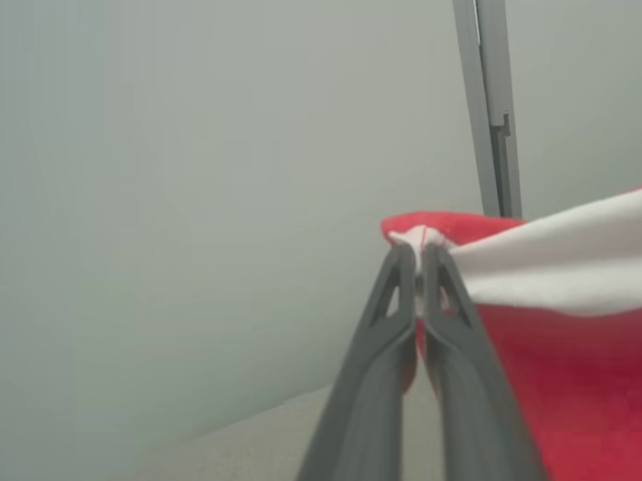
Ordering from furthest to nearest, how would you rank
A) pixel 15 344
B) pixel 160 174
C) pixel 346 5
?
pixel 15 344, pixel 160 174, pixel 346 5

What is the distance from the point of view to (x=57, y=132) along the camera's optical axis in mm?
556

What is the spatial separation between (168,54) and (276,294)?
34.3 centimetres

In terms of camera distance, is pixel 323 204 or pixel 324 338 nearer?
pixel 323 204

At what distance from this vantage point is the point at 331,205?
62.9 centimetres

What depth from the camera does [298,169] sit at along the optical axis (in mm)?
601

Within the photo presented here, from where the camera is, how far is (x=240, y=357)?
0.733m

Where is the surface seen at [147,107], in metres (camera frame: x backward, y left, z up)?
(-0.551, 0.195, 0.152)

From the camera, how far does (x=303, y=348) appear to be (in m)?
0.739

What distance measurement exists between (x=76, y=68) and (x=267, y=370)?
1.572 feet

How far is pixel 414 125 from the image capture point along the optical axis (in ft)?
1.923

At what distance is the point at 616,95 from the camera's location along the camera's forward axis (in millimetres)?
594

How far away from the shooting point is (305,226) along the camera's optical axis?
2.103ft

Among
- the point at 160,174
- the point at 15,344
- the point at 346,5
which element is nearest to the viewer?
the point at 346,5

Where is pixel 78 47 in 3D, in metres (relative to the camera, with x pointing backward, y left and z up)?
(-0.515, 0.253, 0.205)

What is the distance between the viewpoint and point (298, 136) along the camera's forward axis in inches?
22.85

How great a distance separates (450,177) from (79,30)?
46.7 centimetres

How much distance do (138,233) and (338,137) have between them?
0.906 feet

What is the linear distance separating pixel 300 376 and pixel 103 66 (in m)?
0.511

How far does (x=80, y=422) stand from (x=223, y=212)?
391mm

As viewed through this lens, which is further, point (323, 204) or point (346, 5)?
point (323, 204)

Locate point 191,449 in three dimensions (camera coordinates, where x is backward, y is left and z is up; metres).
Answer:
(-0.475, 0.117, -0.194)

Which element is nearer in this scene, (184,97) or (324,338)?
(184,97)
